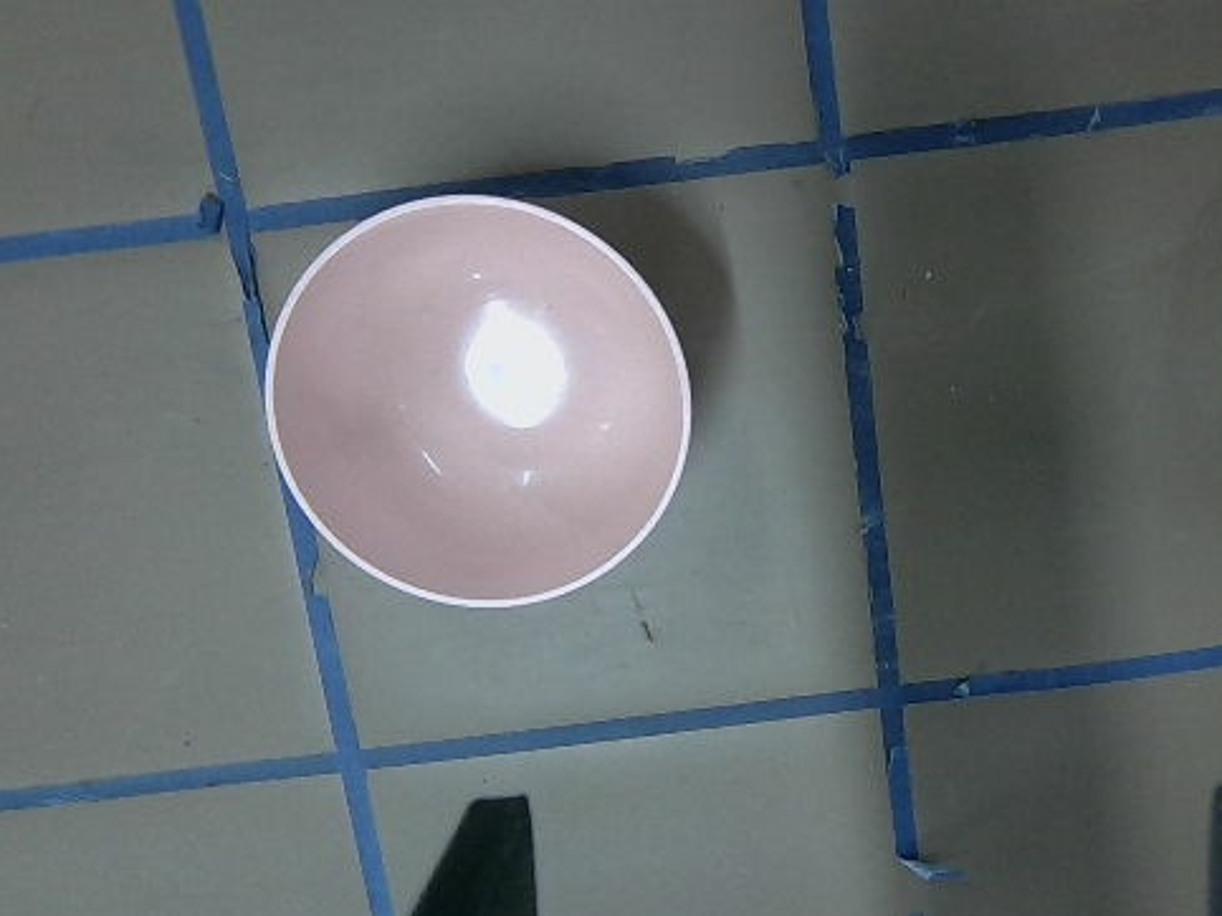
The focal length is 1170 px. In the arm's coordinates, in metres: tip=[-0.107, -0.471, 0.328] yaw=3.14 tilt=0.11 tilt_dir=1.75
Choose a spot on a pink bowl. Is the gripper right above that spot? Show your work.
Pink bowl: pixel (481, 411)
Where the gripper would land: (787, 378)
Gap right in the picture ≈ -0.123 m
Gap up in the picture ≈ -0.009 m
Picture right, in the arm's axes = (cos(yaw), sin(yaw)) = (cos(3.14), sin(3.14)) = (-1.000, 0.002)
Picture up, in the arm's axes = (-sin(yaw), cos(yaw)) = (-0.002, -1.000)
Move = gap right × picture right + gap up × picture up = -0.123 × (-1.000, 0.002) + (-0.009) × (-0.002, -1.000) = (0.123, 0.009) m
New position = tip + move = (-0.107, -0.471) + (0.123, 0.009) = (0.016, -0.462) m
Length of the move = √(0.123² + 0.009²) = 0.123 m
Lined up (within 0.02 m)? 0.123 ≥ 0.02, so no
